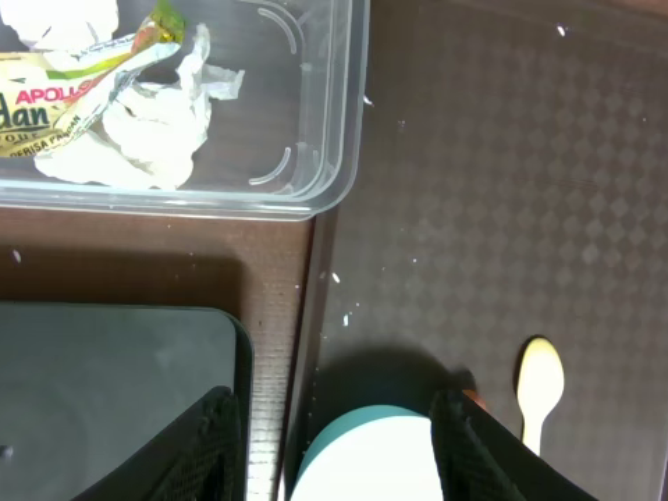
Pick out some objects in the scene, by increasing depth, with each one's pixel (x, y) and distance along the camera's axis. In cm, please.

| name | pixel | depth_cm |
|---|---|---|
| crumpled white tissue | [89, 157] | 20.6 |
| crumpled white tissue | [160, 128] | 21.6 |
| cream plastic spoon | [540, 380] | 30.6 |

